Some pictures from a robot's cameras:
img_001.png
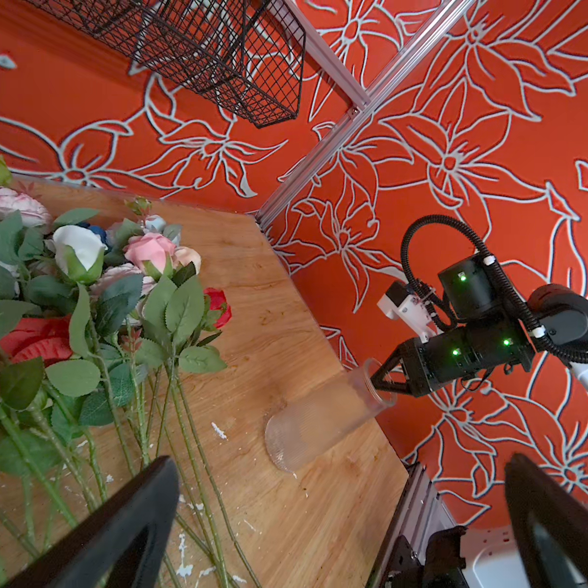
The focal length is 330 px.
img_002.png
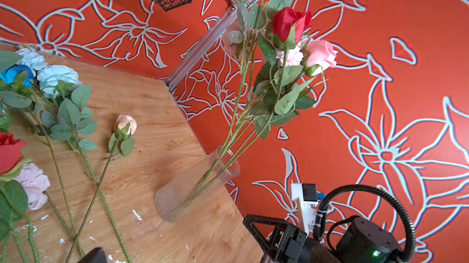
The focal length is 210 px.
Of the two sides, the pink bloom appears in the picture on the right.
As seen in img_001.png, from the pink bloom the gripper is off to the right.
